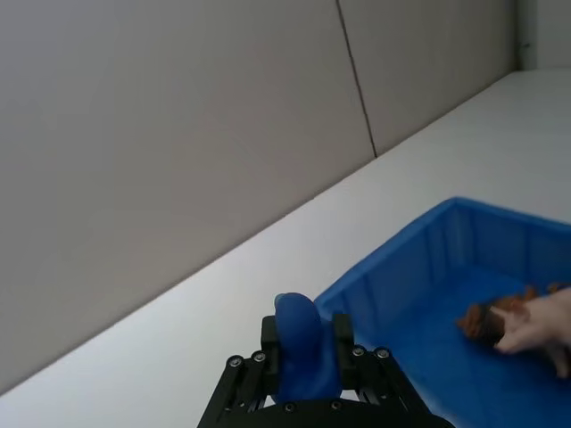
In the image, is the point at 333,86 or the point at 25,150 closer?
the point at 25,150

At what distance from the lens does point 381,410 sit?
116 mm

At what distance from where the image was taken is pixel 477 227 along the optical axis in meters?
0.313

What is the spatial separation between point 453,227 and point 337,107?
313mm

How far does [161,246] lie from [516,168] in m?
0.482

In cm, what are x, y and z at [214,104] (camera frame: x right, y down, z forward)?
(-9.6, -13.8, 46.6)

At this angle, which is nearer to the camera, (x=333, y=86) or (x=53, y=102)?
(x=53, y=102)

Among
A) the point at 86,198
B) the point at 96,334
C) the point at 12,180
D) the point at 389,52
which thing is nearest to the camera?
the point at 12,180

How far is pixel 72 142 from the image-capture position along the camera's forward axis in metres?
0.392

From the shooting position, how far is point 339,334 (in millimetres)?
163

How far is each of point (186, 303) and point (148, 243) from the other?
9.4 cm

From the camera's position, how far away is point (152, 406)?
12.65 inches

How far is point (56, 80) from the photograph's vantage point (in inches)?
14.69

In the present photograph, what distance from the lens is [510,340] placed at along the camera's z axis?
0.690 feet

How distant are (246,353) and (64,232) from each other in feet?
0.839

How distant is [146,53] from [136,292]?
302 mm

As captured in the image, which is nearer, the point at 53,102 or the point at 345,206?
the point at 53,102

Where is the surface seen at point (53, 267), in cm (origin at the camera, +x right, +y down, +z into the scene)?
(-27.3, 7.0, 40.9)

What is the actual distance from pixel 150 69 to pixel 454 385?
44.1 centimetres

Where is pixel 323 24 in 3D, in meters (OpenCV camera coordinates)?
(0.054, -0.275, 0.522)

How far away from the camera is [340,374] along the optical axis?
0.154 m

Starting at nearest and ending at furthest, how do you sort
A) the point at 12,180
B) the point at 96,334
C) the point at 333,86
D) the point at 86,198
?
the point at 12,180
the point at 86,198
the point at 96,334
the point at 333,86

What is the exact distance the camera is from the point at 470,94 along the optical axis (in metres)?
0.728
